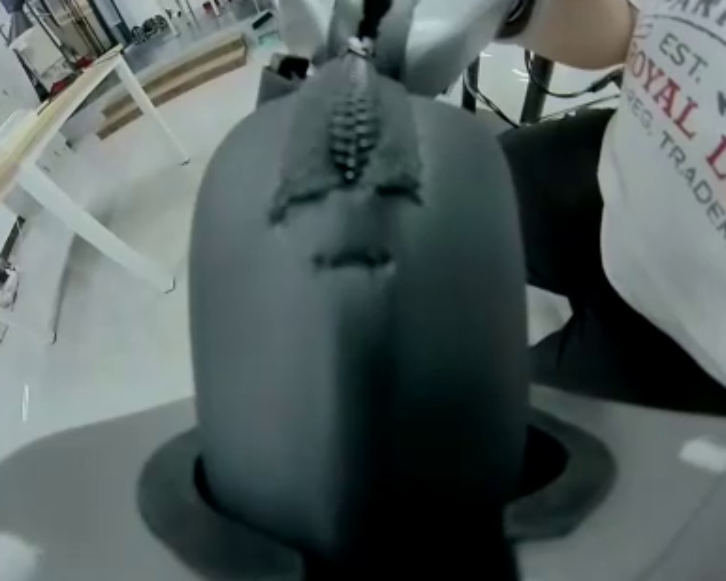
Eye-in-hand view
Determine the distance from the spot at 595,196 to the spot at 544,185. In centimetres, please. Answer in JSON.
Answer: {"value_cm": 6.8}
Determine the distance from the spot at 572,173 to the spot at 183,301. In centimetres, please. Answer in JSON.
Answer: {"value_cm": 102.9}
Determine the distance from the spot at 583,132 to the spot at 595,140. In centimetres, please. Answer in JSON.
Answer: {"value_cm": 2.1}
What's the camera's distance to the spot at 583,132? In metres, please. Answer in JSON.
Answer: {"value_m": 0.265}
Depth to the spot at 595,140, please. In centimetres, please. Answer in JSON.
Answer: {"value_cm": 25.3}
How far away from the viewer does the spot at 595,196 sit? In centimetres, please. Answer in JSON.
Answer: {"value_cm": 25.9}
